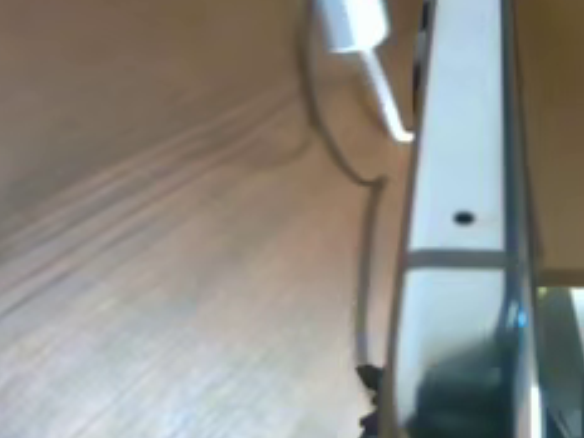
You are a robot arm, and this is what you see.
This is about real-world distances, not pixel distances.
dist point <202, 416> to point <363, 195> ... 240mm.
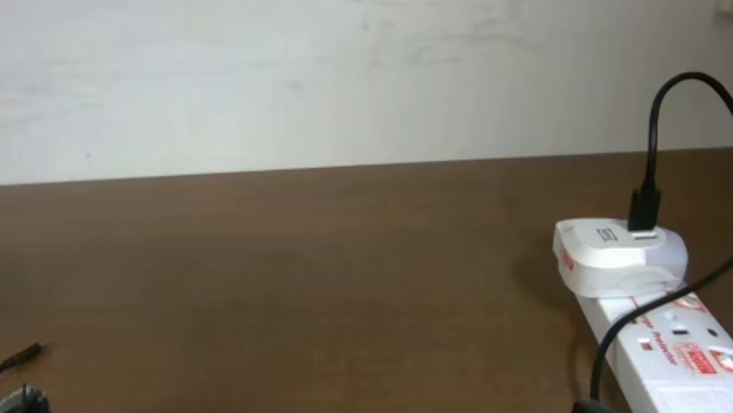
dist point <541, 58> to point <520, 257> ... 245mm.
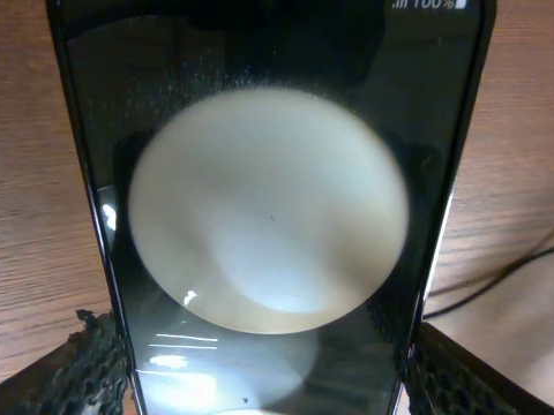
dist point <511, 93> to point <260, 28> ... 199mm.
